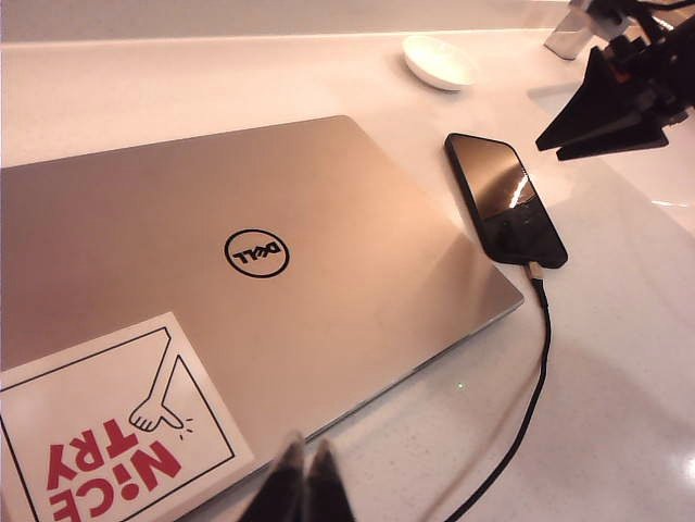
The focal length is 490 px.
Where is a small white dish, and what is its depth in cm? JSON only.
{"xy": [441, 60], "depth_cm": 62.1}
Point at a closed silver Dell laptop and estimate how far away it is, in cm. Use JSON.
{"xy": [240, 261], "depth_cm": 30.0}
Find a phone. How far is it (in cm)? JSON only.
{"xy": [506, 201], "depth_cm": 45.6}
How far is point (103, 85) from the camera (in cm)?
39.8
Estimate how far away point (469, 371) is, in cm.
33.0
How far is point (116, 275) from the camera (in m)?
0.268
